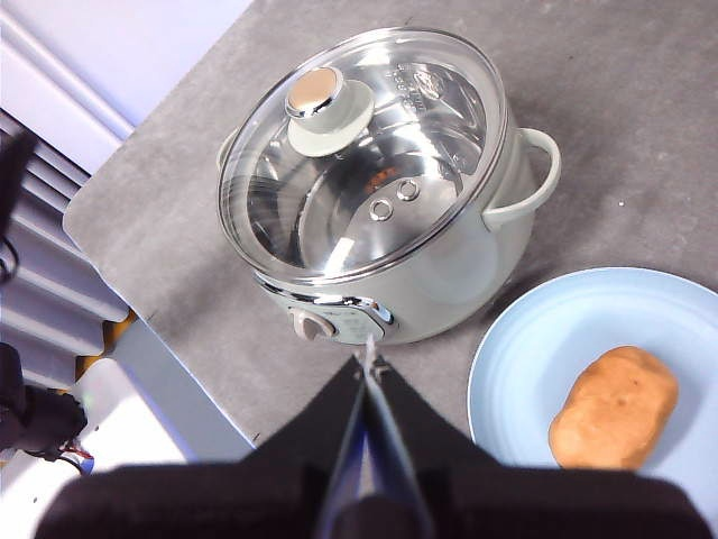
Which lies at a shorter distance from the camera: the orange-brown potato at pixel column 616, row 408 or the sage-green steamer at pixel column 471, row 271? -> The orange-brown potato
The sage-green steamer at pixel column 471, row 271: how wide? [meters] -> 0.220m
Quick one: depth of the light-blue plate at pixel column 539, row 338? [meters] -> 0.389m
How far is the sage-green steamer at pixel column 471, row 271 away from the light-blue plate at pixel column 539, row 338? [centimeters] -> 8.1cm
